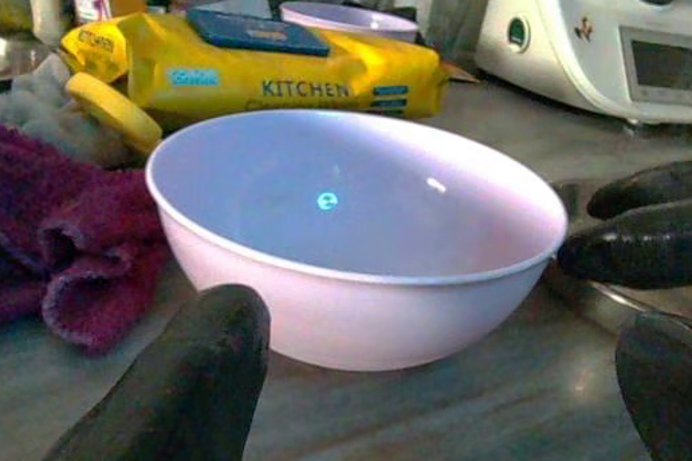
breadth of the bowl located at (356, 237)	4.3 inches
